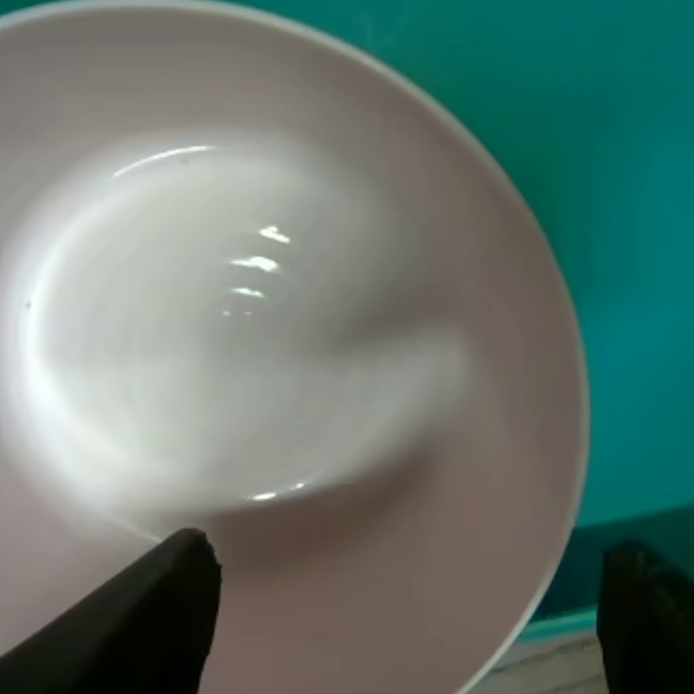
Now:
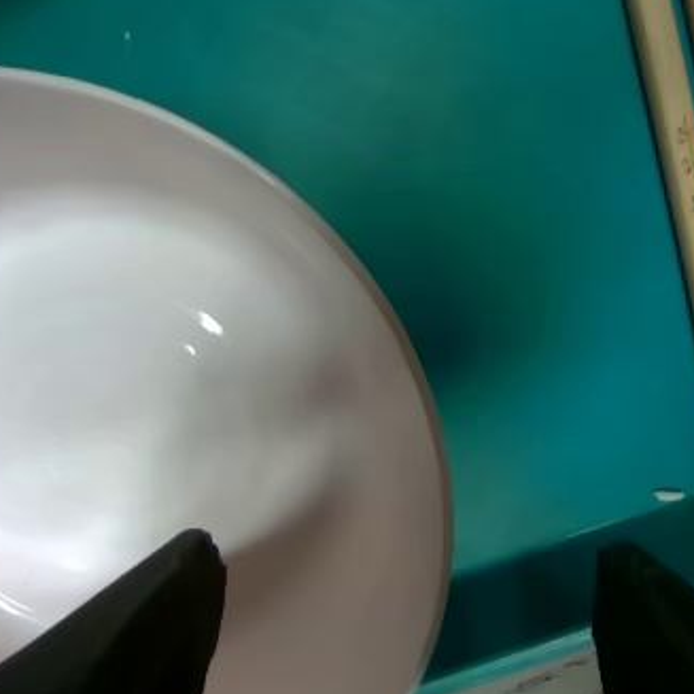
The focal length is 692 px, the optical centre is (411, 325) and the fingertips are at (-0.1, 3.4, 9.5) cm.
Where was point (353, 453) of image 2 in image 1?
[453, 403]
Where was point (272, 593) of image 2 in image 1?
[356, 535]
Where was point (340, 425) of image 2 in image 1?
[444, 370]
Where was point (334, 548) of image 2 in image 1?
[425, 493]
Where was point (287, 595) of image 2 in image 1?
[372, 533]
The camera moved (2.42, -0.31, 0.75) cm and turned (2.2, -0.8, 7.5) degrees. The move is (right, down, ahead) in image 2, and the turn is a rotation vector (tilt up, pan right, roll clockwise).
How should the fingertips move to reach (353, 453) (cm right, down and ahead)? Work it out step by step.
Same point in image 1: (453, 403)
Lens distortion: small
With the camera's turn undone = (453, 403) rotated by (-2.2, 0.8, -7.5) degrees = (475, 423)
Disparity in x = 475 - 353 = 122 px
Pixels from centre = 475 - 411 = 64 px
Depth = (focal length * move right - pixels from centre * move ahead) / disparity = (692 * 2.42 - 64 * 0.75) / 122 = (1674.64 - 48) / 122 = 1626.64 / 122 = 13.3 cm
Right of the camera = (x - centre x) * depth / focal length = (353 - 411) * 13.3 / 692 = -1.1 cm
Down from the camera = (y - centre y) * depth / focal length = (453 - 325) * 13.3 / 692 = 2.5 cm
Offset = (right, down, depth) - fingertips = (-1.1, 2.5, 13.3) - (-0.1, 3.4, 9.5) = (-1.0, -0.9, 3.8) cm
Between the fingers? no
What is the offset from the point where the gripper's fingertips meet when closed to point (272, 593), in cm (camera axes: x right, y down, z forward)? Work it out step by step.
Same point in image 1: (356, 535)
Lens distortion: small
With the camera's turn undone = (356, 535) rotated by (-2.2, 0.8, -7.5) degrees = (395, 569)
Disparity in x = 395 - 272 = 123 px
Pixels from centre = 395 - 411 = -16 px
Depth = (focal length * move right - pixels from centre * move ahead) / disparity = (692 * 2.42 - (-16) * 0.75) / 123 = (1674.64 - (-12)) / 123 = 1686.64 / 123 = 13.7 cm
Right of the camera = (x - centre x) * depth / focal length = (272 - 411) * 13.7 / 692 = -2.8 cm
Down from the camera = (y - centre y) * depth / focal length = (593 - 325) * 13.7 / 692 = 5.3 cm
Offset = (right, down, depth) - fingertips = (-2.8, 5.3, 13.7) - (-0.1, 3.4, 9.5) = (-2.7, 1.9, 4.2) cm
Between the fingers? no
